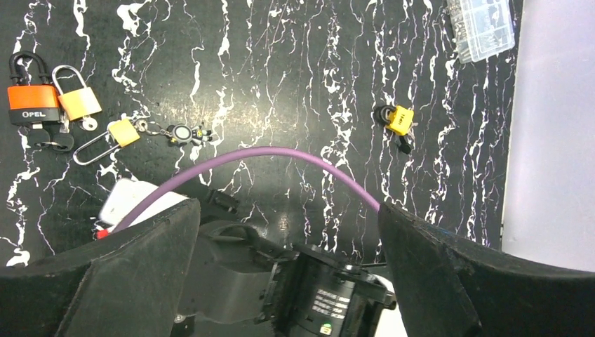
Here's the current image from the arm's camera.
Query: What is the fingertip distance to the long-shackled small padlock at column 123, row 132? No need to be exact.
Result: 13 inches
Query: if the hand moves 3.1 inches straight ahead, does it still fall short of the orange padlock at column 31, row 106
Result: yes
Query: Need the left-right offset of the orange padlock at column 31, row 106 wrt the fingertips. No need to be exact.
Result: left 11 inches
